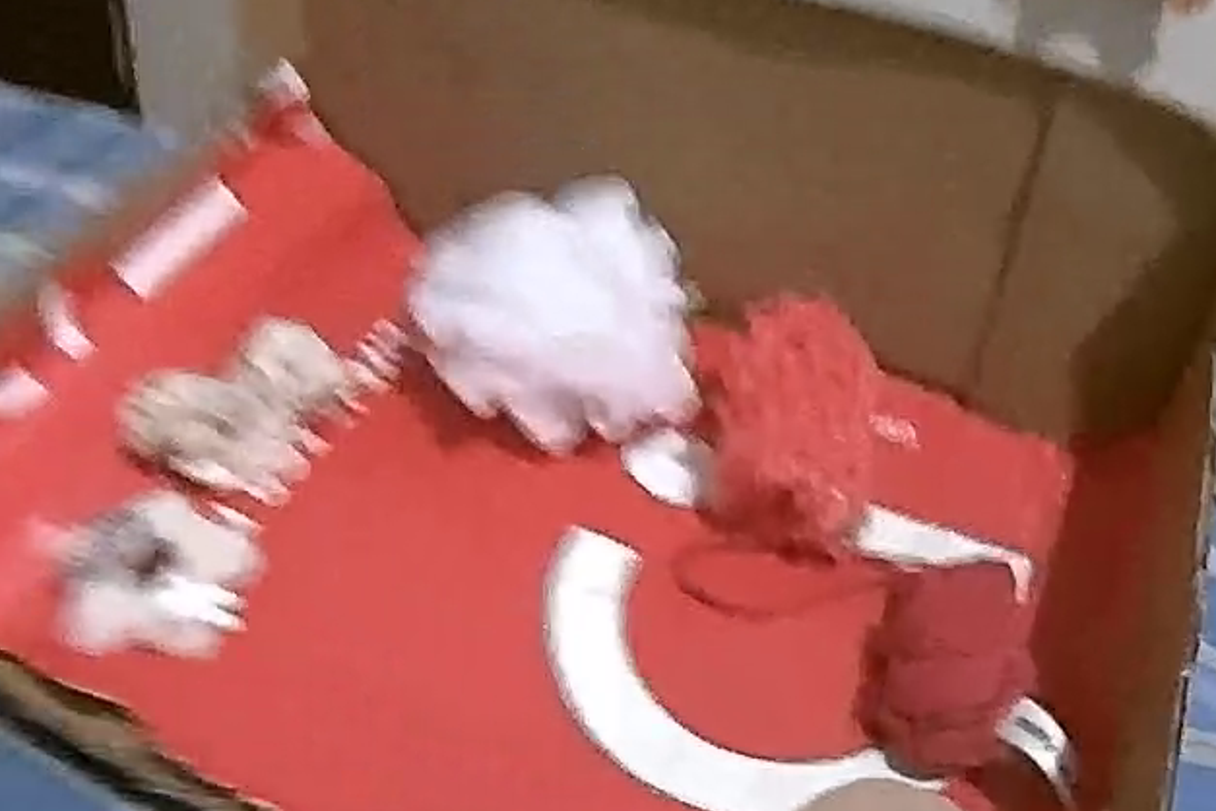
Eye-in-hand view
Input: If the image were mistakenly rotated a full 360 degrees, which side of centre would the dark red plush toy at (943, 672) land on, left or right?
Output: right
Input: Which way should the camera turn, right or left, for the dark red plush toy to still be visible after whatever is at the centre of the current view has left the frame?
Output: right
